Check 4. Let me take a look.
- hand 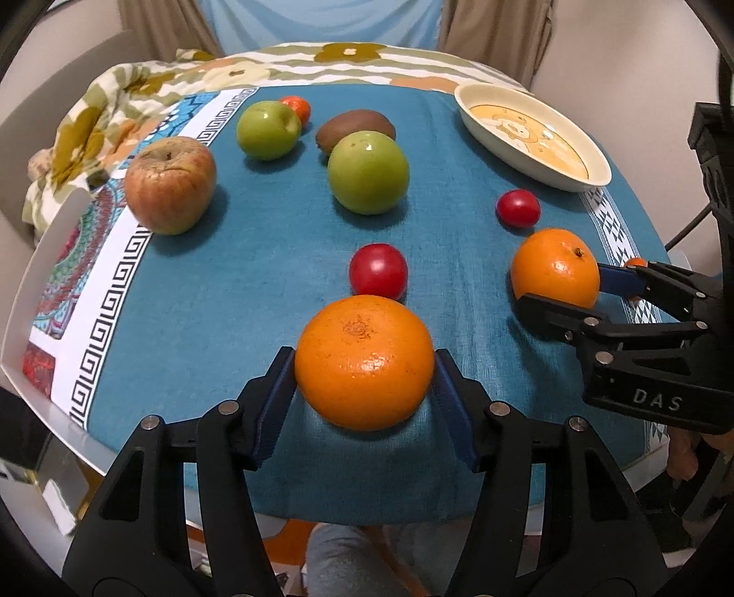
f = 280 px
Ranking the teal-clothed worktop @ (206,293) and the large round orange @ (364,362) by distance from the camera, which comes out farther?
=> I'd go with the teal-clothed worktop.
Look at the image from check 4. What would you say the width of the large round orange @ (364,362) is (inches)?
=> That'd be about 2.1 in.
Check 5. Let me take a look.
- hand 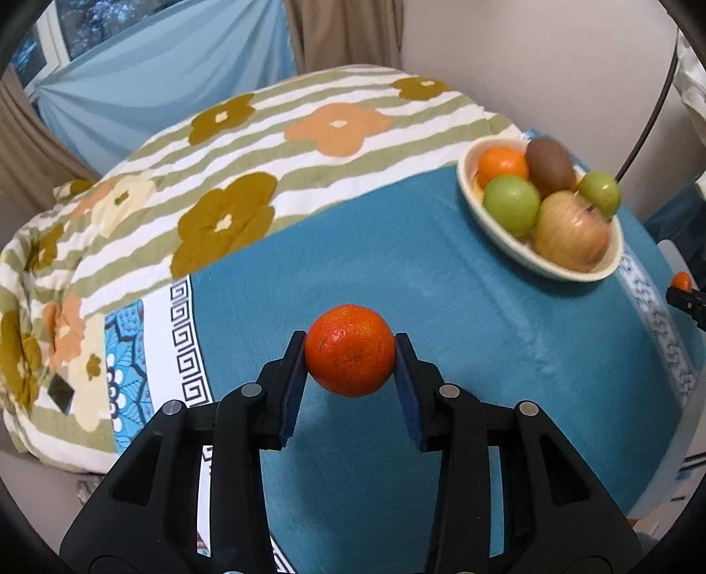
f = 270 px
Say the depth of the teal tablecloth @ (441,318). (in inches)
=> Looks like 7.4 in.
